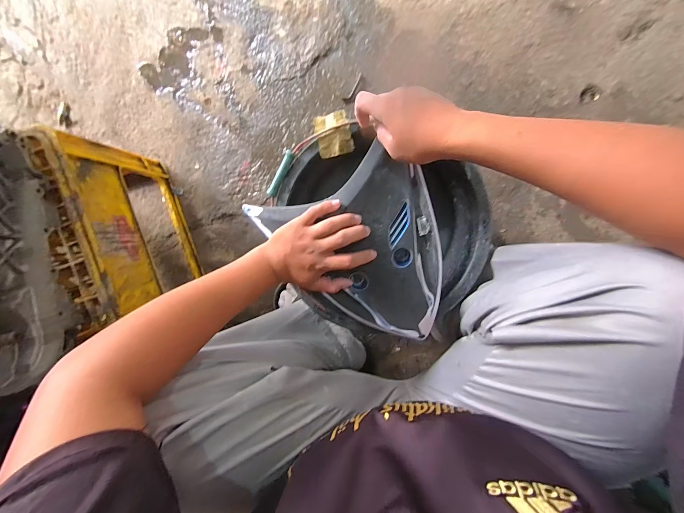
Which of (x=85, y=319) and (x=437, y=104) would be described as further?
(x=85, y=319)

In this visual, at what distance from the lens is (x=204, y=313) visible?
33.9cm

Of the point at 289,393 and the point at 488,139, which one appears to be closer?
the point at 488,139

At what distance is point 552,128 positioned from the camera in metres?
0.239

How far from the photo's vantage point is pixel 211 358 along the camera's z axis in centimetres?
37.4

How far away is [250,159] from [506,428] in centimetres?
71.7

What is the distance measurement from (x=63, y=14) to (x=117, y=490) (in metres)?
1.093

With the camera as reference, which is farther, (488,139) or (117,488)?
(488,139)

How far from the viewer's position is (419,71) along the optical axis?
25.74 inches

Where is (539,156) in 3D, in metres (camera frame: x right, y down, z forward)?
(0.170, -0.087, 0.254)

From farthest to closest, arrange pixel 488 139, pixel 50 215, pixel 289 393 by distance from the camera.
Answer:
pixel 50 215, pixel 289 393, pixel 488 139

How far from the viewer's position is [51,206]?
1.616 feet

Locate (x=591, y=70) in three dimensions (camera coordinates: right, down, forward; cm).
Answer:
(50.9, -38.0, 60.1)

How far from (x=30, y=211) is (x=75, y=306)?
163 mm

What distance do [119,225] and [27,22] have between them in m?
0.674

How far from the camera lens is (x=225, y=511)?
309 mm

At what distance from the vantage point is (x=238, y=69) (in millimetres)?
710

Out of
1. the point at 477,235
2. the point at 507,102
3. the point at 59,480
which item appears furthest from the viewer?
the point at 507,102

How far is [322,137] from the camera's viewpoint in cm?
44.2

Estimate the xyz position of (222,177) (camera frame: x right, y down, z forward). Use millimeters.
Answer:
(-302, -200, 744)

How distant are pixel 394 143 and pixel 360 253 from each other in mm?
142

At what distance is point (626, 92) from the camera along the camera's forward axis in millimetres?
601
